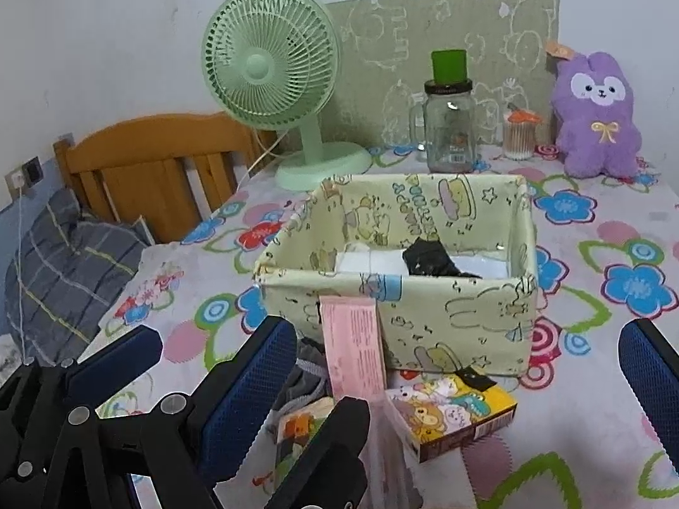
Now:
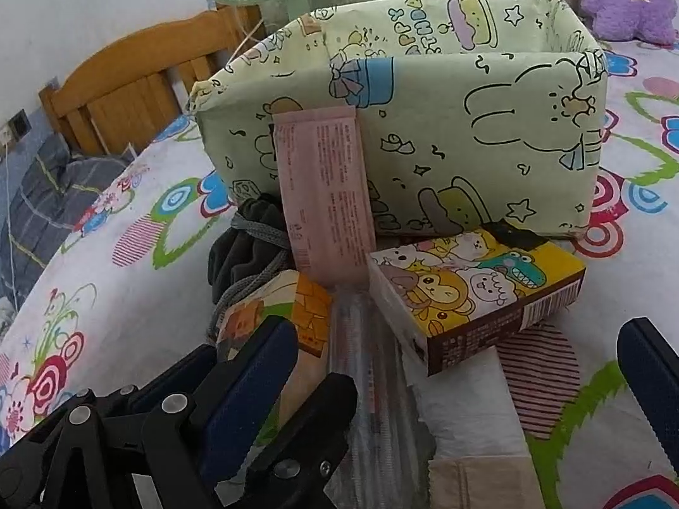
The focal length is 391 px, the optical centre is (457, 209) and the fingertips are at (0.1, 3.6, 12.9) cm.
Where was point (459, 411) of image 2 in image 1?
[437, 483]
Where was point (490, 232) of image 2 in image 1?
[459, 376]
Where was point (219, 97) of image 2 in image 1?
[280, 279]
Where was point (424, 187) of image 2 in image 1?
[418, 346]
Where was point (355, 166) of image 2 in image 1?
[375, 335]
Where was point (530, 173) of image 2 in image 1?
[486, 342]
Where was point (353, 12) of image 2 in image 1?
[365, 183]
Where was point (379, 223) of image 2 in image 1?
[388, 362]
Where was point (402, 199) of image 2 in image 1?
[404, 351]
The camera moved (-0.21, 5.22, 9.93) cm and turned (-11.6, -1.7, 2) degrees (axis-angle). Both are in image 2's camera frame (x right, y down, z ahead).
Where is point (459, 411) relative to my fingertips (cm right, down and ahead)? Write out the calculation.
Match in image 1: (437, 483)
Lens distortion: too large to triangulate
Depth by eye ≈ 12.2 cm
Right of the camera ≈ 0.1 cm
Down from the camera ≈ 6.9 cm
Offset = (right, down, depth) - fingertips = (0.1, 6.9, 12.2) - (0.1, 3.6, 12.9) = (0.0, 3.3, -0.7) cm
Would the fingertips close on that exact spot? no
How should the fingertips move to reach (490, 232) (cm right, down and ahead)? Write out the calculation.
Match in image 1: (459, 376)
Lens distortion: too large to triangulate
Depth by eye ≈ 17.1 cm
Right of the camera = (x - centre x) * depth / focal length = (490 - 457) * 17.1 / 391 = 1.4 cm
Down from the camera = (y - centre y) * depth / focal length = (232 - 209) * 17.1 / 391 = 1.0 cm
Offset = (right, down, depth) - fingertips = (1.4, 1.0, 17.1) - (0.1, 3.6, 12.9) = (1.3, -2.6, 4.2) cm
Would the fingertips close on that exact spot? no
